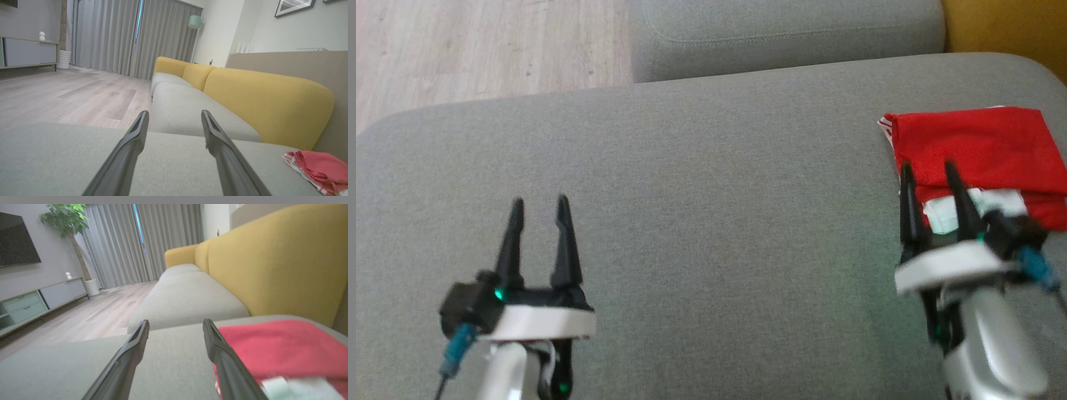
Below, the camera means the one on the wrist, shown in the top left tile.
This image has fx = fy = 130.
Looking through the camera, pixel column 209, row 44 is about 2.534m away.
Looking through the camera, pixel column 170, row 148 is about 0.347m away.
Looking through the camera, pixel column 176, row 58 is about 3.586m away.
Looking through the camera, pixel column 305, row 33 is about 1.125m away.
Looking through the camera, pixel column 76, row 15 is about 2.917m away.
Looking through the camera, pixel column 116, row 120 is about 1.186m away.
